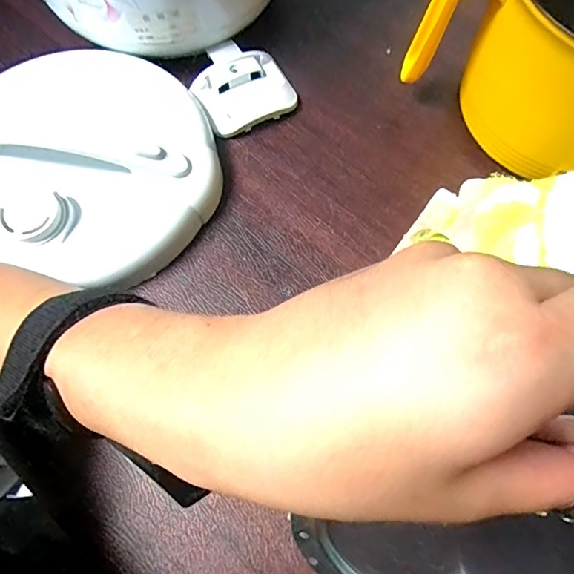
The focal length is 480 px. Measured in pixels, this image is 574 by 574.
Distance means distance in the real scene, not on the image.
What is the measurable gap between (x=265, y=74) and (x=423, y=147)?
14.0 centimetres

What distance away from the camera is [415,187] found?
1.206ft

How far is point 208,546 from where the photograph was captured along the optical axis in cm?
27.7

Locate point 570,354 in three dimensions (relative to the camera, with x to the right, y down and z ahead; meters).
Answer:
(0.059, 0.014, 0.100)

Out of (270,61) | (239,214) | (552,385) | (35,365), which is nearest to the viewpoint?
(552,385)

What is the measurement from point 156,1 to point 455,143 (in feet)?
0.79

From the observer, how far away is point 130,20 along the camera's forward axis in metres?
0.34

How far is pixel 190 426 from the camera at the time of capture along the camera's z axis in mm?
133

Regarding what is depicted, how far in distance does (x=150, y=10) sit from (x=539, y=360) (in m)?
0.35

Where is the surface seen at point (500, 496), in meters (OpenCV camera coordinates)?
(0.055, 0.054, 0.124)

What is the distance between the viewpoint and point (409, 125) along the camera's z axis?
0.39m

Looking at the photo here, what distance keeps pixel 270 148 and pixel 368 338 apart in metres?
0.29

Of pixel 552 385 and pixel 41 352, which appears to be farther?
pixel 41 352

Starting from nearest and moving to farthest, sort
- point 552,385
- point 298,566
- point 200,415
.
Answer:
point 552,385, point 200,415, point 298,566

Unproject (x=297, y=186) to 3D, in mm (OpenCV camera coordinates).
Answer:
(8, -76, 366)

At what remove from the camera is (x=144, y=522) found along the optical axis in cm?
28.2

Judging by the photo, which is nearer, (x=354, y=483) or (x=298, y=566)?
(x=354, y=483)

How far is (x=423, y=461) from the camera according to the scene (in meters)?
0.11

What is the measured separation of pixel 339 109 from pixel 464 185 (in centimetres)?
11.7

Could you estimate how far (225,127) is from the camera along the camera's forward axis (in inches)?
14.71

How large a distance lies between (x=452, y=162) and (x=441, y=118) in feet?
0.14

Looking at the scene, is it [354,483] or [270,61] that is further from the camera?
[270,61]

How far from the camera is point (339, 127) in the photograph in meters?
0.38
